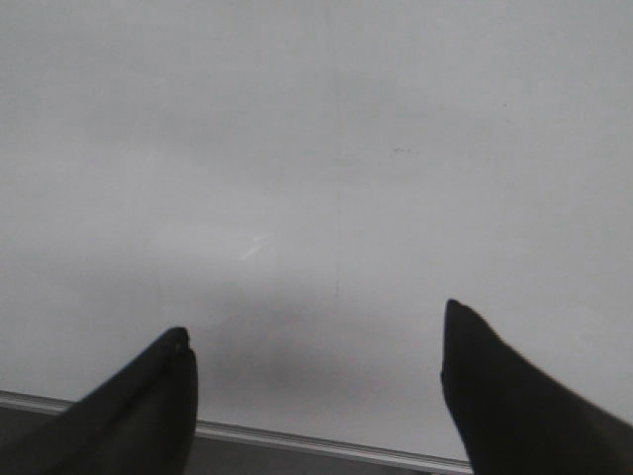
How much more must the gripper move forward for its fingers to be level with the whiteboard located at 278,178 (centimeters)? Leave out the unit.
16.6

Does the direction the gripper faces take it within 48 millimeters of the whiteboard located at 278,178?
Yes

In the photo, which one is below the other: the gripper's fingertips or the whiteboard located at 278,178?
The gripper's fingertips

